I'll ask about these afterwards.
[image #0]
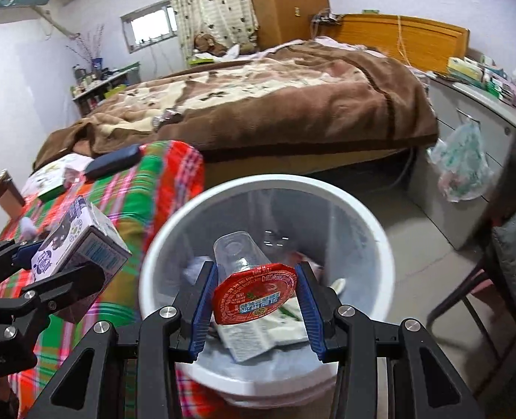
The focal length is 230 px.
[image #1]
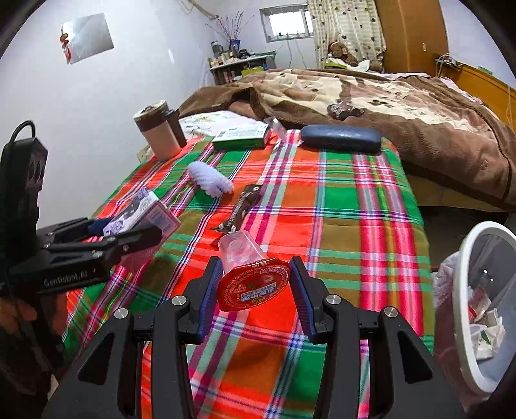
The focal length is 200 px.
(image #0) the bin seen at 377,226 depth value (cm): 20.0
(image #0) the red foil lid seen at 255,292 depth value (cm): 9.9
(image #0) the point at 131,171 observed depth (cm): 36.3
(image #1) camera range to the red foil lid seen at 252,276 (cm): 9.8
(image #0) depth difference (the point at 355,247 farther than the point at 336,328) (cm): 16.3
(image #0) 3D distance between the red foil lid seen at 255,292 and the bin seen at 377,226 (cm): 15.6
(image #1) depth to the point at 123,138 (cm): 110.5
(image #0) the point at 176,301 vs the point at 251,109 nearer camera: point at 176,301
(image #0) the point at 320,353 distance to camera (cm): 6.3
